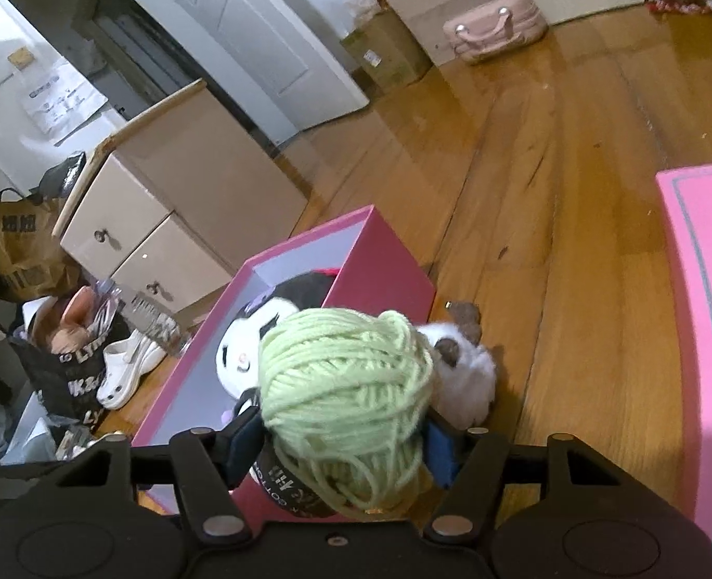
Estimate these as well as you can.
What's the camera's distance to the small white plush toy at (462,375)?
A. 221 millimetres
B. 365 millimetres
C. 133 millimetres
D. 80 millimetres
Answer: A
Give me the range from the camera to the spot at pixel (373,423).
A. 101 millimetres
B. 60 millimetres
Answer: A
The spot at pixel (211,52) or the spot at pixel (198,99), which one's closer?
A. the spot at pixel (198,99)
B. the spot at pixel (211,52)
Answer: A
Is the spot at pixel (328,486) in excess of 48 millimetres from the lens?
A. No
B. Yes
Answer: B
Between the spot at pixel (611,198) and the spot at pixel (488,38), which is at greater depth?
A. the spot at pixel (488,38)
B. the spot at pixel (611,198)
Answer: A
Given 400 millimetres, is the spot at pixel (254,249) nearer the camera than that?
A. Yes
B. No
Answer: B
